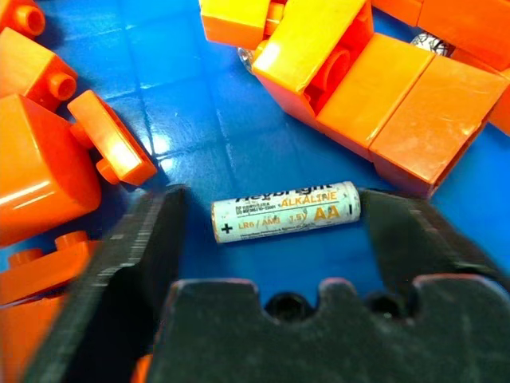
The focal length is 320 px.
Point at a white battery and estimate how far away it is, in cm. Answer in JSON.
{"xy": [304, 209], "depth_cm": 9.5}
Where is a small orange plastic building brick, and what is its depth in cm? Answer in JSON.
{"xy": [34, 73], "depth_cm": 9.9}
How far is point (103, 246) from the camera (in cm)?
6.8
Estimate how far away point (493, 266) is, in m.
0.062
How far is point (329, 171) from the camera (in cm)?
11.0
